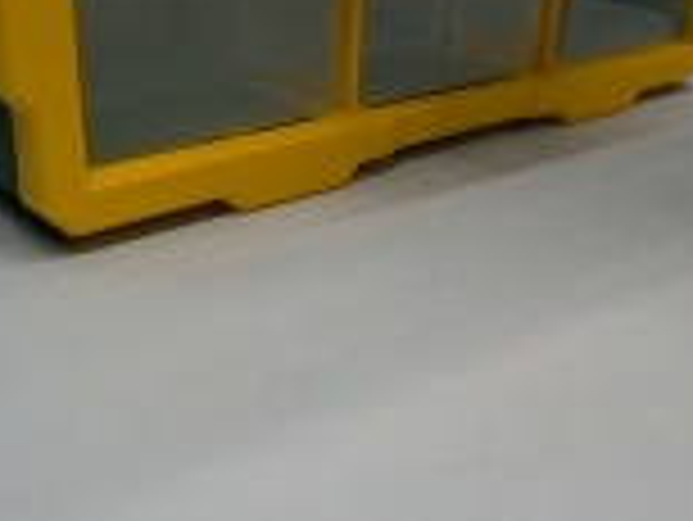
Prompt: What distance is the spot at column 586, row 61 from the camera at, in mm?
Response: 489 millimetres from the camera.

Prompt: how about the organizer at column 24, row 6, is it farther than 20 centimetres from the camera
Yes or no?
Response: yes

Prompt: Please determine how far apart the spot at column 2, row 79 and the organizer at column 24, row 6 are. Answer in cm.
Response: roughly 2.4 centimetres

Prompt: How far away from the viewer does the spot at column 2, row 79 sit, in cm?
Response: Close to 29.9 centimetres.

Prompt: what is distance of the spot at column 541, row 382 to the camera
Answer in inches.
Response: It's roughly 10.8 inches from the lens.

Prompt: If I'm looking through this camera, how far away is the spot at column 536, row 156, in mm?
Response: Approximately 441 millimetres.

